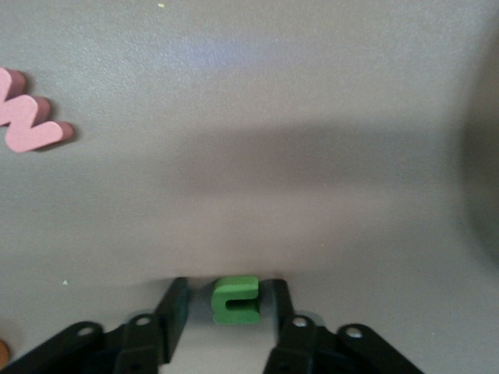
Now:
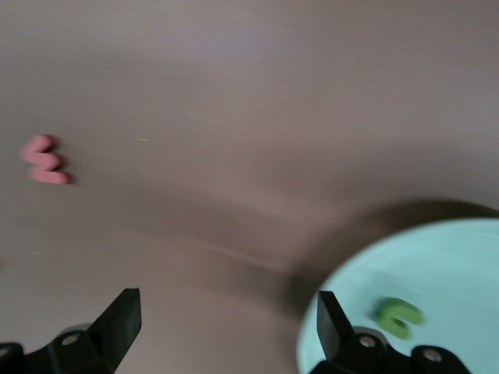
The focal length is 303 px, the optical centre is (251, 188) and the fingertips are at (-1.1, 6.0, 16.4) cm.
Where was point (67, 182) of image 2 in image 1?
[70, 137]
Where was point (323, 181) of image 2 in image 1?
out of view
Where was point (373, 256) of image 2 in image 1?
out of view
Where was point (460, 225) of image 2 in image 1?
out of view
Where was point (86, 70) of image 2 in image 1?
out of view
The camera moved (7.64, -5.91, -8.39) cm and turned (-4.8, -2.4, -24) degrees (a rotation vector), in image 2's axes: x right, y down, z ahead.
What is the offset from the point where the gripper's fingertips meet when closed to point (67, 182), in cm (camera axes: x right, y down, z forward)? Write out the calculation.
Same point in image 1: (70, 137)
Lens distortion: small
Without the rotation = (70, 137) rotated by (4.8, 2.4, 24) degrees = (123, 45)
Parallax in y = 45 − 182 = -137 px
Pixels from centre = 45 − 188 = -143 px
Depth = (focal length × move down − pixels from centre × move ahead) ÷ parallax = (303 × (-5.91) − (-143) × (-8.39)) ÷ (-137) = (-1790.73 − 1199.77) ÷ (-137) = -2990.5 ÷ (-137) = 21.8 cm
Right of the camera ≈ -13.4 cm
Down from the camera ≈ -0.4 cm
From the fingertips = (right, down, depth) − fingertips = (-13.4, -0.4, 21.8) − (-1.1, 6.0, 16.4) = (-12.3, -6.4, 5.4) cm
Is that point where the fingertips would close? no
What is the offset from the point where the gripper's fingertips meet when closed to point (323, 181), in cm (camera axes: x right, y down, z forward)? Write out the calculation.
Same point in image 1: out of view, so can't triangulate
Depth ≈ 19.0 cm
Right of the camera = (x − centre x) × depth ÷ focal length = (323 − 251) × 19.0 ÷ 303 = 4.5 cm
Down from the camera = (y − centre y) × depth ÷ focal length = (181 − 188) × 19.0 ÷ 303 = -0.4 cm
From the fingertips = (right, down, depth) − fingertips = (4.5, -0.4, 19.0) − (-1.1, 6.0, 16.4) = (5.6, -6.4, 2.6) cm
Is that point where the fingertips would close? no
